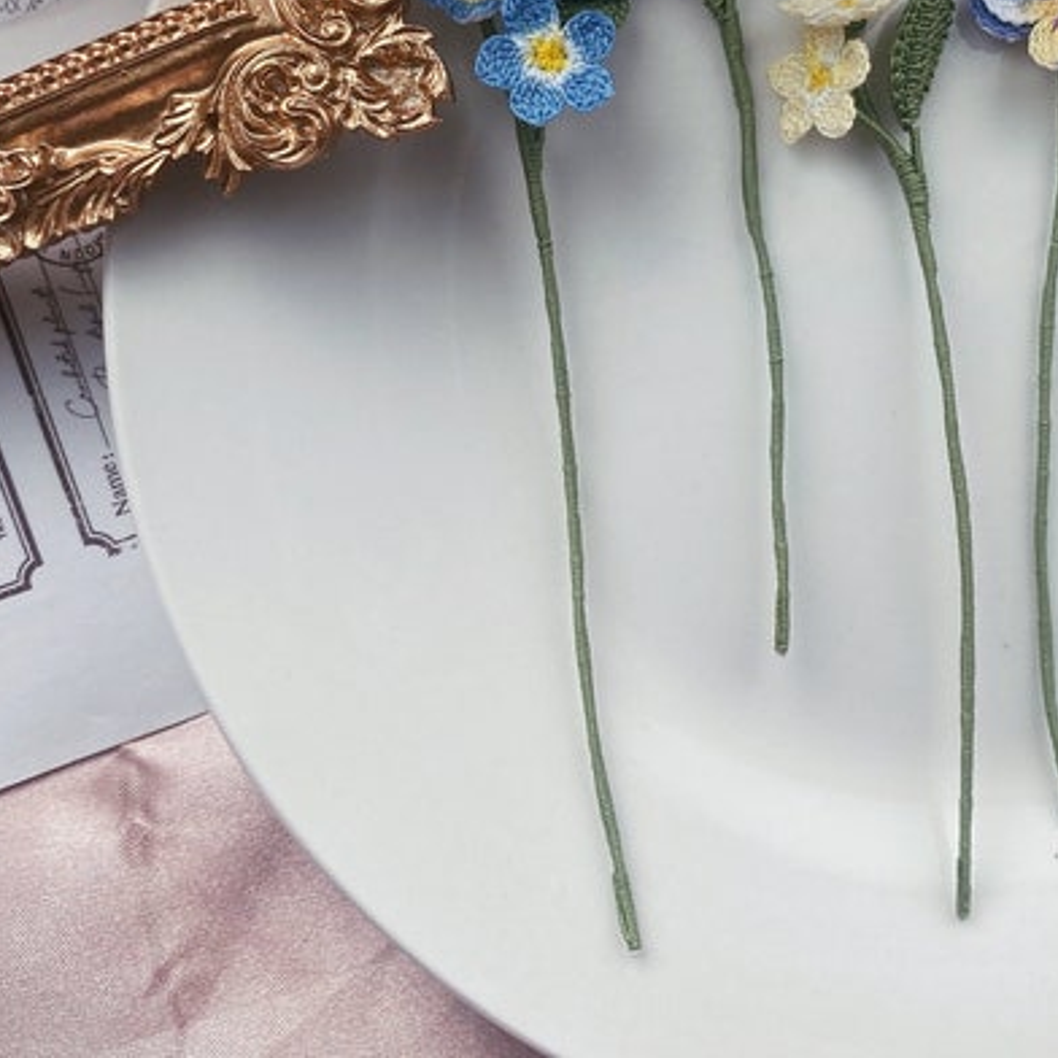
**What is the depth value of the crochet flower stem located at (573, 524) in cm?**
33.2 cm.

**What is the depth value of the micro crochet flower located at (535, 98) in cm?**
31.7 cm.

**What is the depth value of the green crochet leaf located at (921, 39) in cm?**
32.5 cm.

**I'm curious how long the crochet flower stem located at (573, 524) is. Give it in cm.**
9.8 cm.

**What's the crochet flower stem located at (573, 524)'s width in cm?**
0.2 cm.

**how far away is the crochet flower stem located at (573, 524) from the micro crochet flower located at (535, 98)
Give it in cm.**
5.3 cm.

